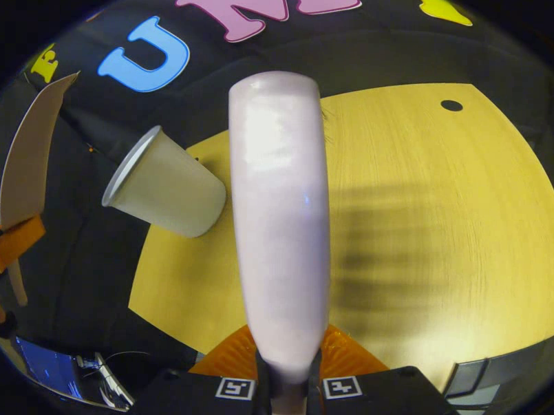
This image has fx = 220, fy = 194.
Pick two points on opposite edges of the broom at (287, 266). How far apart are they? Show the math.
Actual size ≈ 3.7 cm
Opposite edges: (238, 269), (330, 265)
Size in the image = √((330 − 238)² + (269 − 265)²) = 92 px
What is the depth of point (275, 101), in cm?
6.9
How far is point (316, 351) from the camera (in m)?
0.089
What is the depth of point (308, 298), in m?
0.083
